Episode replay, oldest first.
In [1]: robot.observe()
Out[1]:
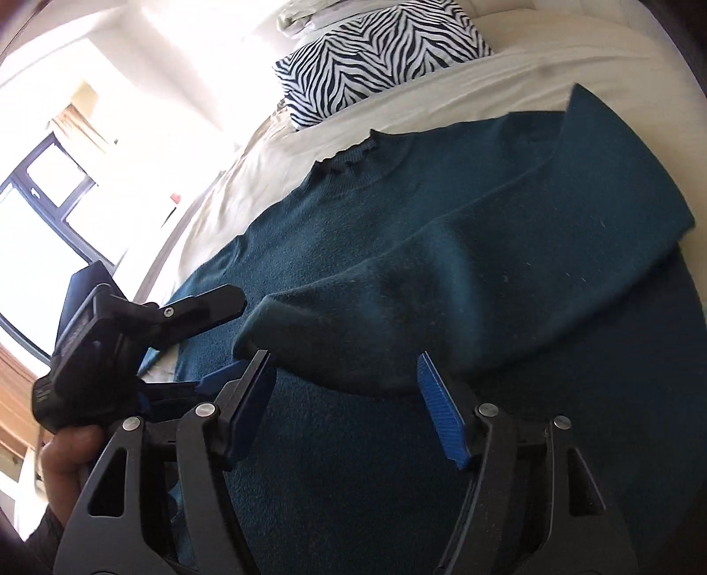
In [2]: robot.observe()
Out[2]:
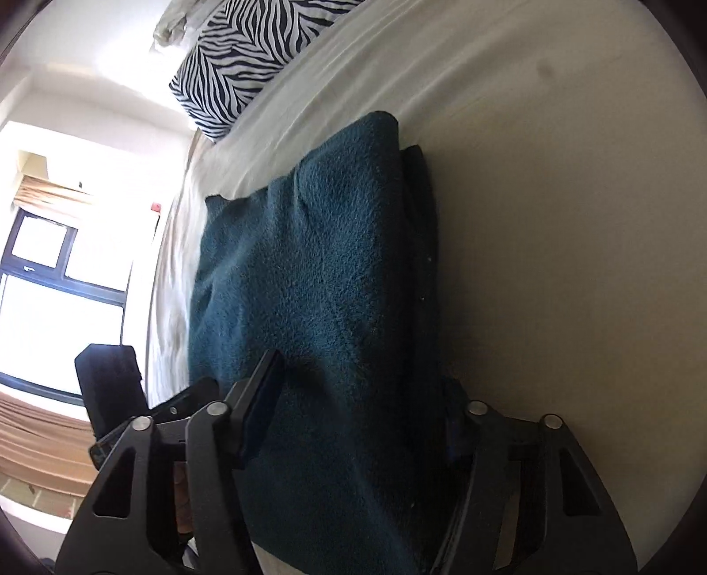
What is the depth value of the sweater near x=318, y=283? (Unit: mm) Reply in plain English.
That's 115 mm.
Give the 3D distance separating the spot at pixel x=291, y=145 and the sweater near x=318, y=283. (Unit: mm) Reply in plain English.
Around 202 mm, point to point.
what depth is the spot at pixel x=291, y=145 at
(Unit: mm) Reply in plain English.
251 mm from the camera.
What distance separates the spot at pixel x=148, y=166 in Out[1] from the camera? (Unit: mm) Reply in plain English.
Close to 1720 mm.
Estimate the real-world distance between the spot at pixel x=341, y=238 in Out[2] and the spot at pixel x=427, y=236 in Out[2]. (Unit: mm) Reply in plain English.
My estimate is 37 mm.
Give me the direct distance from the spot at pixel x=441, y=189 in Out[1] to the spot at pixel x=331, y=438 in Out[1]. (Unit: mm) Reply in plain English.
approx 189 mm
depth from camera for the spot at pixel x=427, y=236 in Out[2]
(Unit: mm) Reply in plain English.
Somewhere near 115 mm.
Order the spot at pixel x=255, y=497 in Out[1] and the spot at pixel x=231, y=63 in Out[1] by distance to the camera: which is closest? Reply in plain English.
The closer one is the spot at pixel x=255, y=497 in Out[1].
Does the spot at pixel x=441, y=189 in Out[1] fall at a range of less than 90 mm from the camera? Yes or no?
No
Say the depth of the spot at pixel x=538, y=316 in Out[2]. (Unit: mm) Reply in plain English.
Somewhere near 81 mm.
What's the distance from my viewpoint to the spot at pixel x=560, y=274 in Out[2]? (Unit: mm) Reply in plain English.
That's 78 mm.
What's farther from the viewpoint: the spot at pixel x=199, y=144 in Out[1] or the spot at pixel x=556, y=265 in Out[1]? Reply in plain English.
I'd go with the spot at pixel x=199, y=144 in Out[1].
